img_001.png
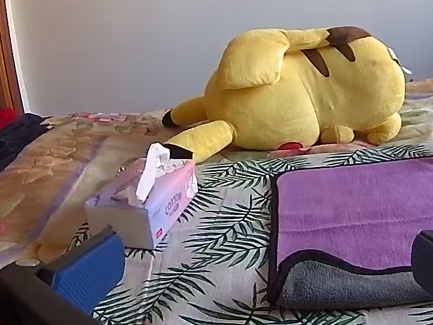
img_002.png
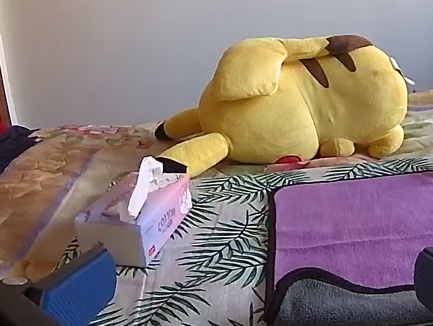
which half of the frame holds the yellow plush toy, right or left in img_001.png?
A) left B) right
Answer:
B
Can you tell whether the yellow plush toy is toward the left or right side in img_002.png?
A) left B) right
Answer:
B
